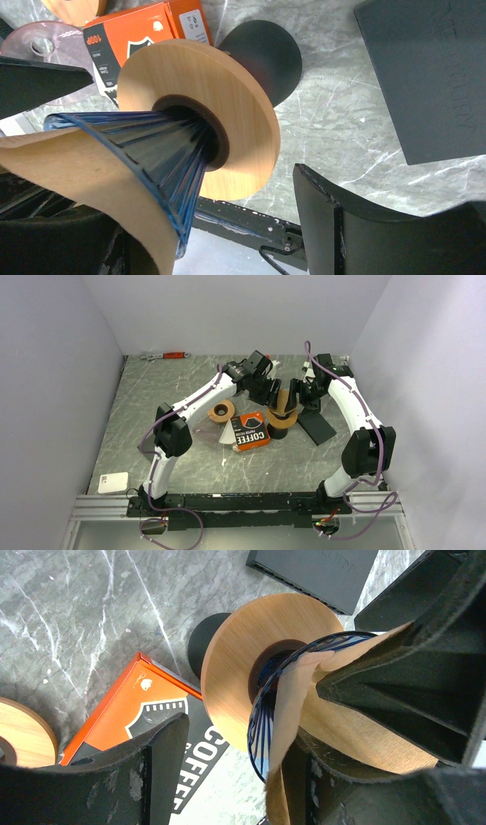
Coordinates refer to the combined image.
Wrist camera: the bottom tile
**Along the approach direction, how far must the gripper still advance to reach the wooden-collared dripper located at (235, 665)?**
Approximately 3cm

